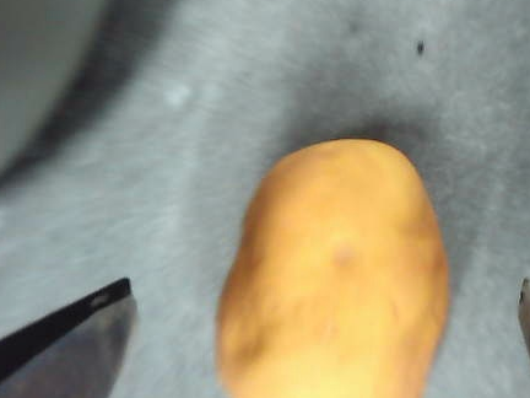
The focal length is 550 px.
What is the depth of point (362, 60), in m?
0.195
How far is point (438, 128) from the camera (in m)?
0.191
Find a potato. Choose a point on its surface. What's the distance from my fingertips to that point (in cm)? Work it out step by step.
Where the fingertips would meet: pixel (329, 293), depth ≈ 13.4 cm
Potato: pixel (335, 299), depth ≈ 13.1 cm
Forward = object depth - fingertip depth = 13.1 - 13.4 = -0.3 cm
Right of the fingertips ≈ 0.1 cm
Down from the fingertips ≈ 0.1 cm
Total distance = √(forward² + right² + down²) = √((-0.3)² + 0.1² + 0.1²) = 0.3 cm
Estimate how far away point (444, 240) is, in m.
0.190
